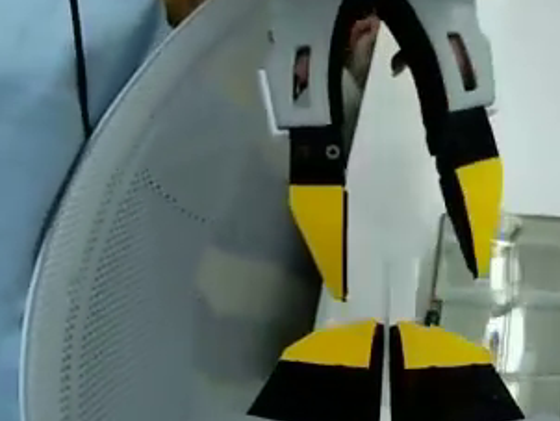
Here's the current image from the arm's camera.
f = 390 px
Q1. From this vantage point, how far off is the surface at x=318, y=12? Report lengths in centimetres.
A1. 14.3 cm

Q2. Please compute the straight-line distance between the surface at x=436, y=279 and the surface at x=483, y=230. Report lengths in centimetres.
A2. 9.1 cm

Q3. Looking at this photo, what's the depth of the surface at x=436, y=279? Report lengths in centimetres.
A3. 22.4 cm

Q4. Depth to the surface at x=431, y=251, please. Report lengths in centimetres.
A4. 27.8 cm

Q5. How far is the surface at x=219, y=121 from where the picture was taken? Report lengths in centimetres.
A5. 28.2 cm

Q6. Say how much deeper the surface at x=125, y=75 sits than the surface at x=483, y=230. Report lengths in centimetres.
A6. 11.6 cm

